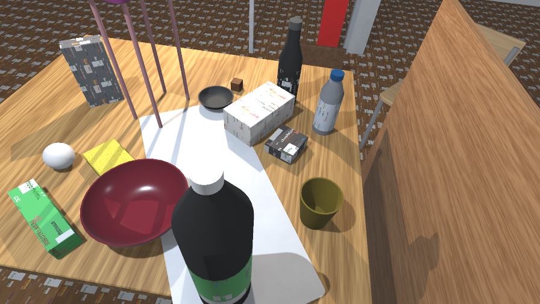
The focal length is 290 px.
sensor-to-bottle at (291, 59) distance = 69.4 centimeters.
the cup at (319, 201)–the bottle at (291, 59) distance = 34.6 centimeters.
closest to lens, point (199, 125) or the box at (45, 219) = The box at (45, 219).
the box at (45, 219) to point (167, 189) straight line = 20.7 centimeters.
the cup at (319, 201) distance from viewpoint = 58.2 centimeters.
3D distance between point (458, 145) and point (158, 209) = 62.8 centimeters.
